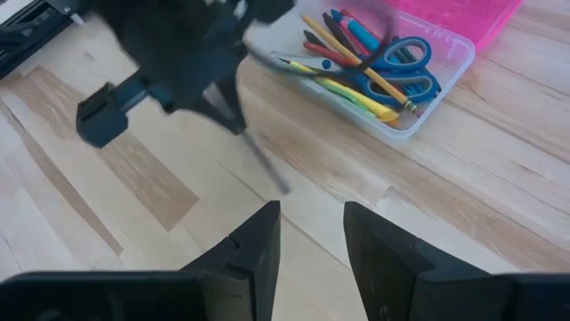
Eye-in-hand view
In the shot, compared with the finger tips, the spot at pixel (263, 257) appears lower.
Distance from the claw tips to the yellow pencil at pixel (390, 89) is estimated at 0.22 metres.
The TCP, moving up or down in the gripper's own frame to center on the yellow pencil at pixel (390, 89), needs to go 0.02 metres up.
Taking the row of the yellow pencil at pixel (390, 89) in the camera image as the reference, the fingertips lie below it.
